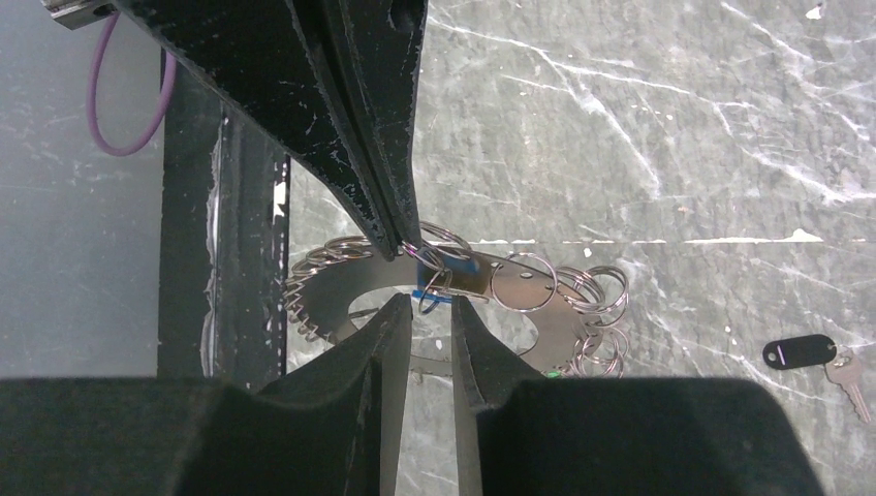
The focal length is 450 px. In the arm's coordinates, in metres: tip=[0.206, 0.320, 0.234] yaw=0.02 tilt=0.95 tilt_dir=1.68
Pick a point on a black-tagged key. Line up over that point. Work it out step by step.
Black-tagged key: at (807, 350)
Going straight down, the gripper lands at: (431, 301)
Error right in the picture ≈ 0.253 m
Error up in the picture ≈ -0.046 m
Picture right, in the arm's axes = (cos(yaw), sin(yaw)) = (cos(0.02), sin(0.02)) = (1.000, 0.020)
Picture up, in the arm's axes = (-sin(yaw), cos(yaw)) = (-0.020, 1.000)
Move = error right × picture right + error up × picture up = 0.253 × (1.000, 0.020) + (-0.046) × (-0.020, 1.000) = (0.254, -0.041) m
Goal = tip + move = (0.206, 0.320) + (0.254, -0.041) = (0.460, 0.279) m
Distance to move = √(0.254² + (-0.041)²) = 0.257 m
Lined up before moving (within 0.02 m)? 0.257 ≥ 0.02, so no
